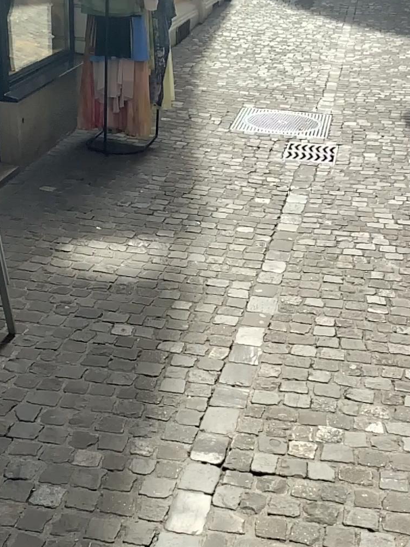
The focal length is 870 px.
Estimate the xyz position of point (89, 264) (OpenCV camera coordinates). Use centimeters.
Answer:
(-56, -4, 421)

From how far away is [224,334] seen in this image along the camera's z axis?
3563mm

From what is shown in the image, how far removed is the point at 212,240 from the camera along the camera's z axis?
4612mm

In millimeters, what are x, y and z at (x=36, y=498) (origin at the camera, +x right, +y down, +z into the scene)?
(-486, 648, 2484)

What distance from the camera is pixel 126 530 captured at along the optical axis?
237 centimetres

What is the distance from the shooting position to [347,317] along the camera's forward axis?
3764 mm

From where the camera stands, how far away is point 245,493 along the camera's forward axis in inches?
100.0

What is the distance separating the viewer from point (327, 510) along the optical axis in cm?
248

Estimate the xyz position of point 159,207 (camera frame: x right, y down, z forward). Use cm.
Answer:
(-26, -38, 501)

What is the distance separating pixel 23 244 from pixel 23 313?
32.7 inches

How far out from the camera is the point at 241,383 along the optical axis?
318 cm

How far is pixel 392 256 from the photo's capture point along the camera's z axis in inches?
177

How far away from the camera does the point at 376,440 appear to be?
2839 mm
